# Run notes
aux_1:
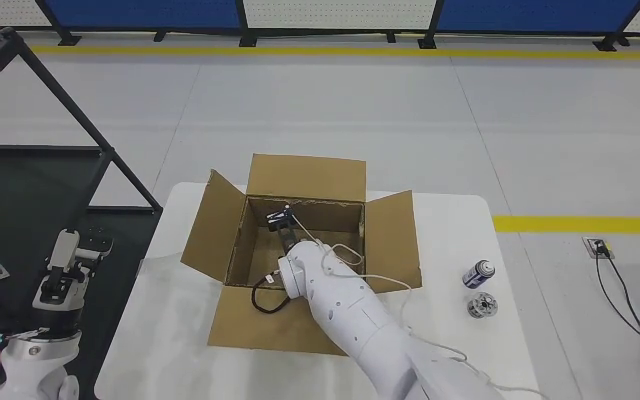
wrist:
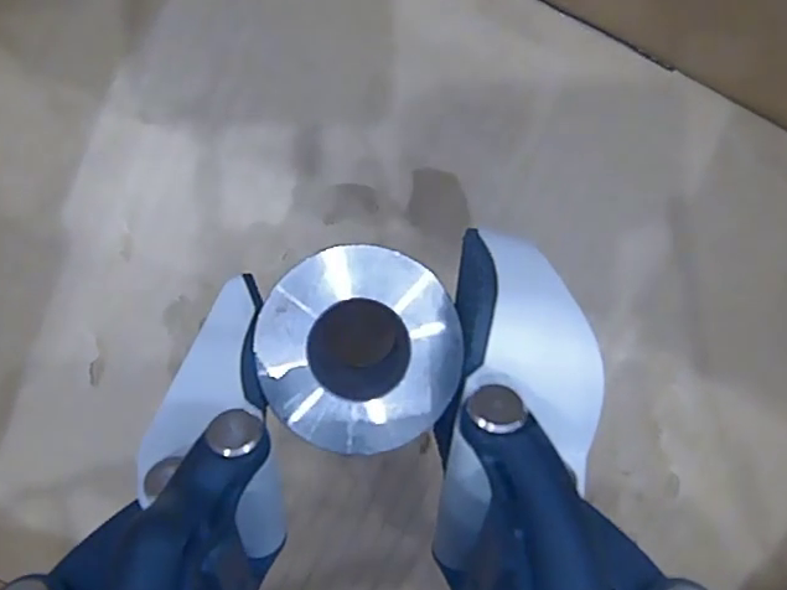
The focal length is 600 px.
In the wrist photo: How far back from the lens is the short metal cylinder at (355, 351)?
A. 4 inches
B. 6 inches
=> A
